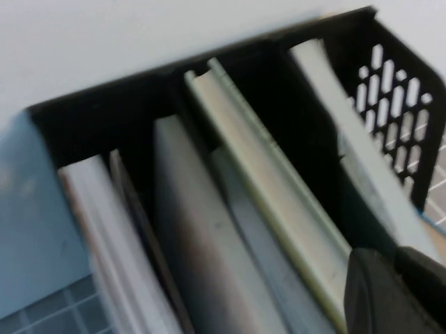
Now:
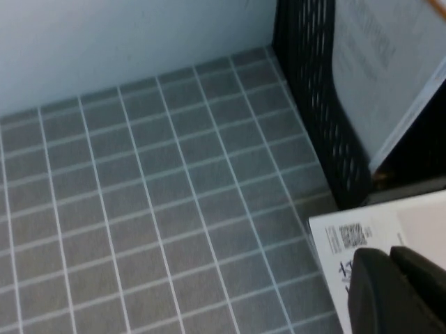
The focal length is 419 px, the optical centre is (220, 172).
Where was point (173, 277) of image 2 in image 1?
out of view
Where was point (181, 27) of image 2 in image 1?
out of view
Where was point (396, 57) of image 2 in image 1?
out of view
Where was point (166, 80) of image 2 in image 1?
out of view
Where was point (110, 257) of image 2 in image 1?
out of view
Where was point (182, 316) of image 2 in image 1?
out of view
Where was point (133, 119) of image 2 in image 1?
out of view
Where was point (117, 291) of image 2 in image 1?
out of view
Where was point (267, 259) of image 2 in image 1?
out of view
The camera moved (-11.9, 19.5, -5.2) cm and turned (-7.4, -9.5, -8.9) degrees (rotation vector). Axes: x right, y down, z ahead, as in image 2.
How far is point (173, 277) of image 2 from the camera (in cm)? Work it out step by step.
Match in image 1: out of view, so can't triangulate
Estimated depth: about 43.6 cm
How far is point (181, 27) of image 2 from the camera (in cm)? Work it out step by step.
Match in image 1: out of view, so can't triangulate
Estimated depth: about 50.2 cm
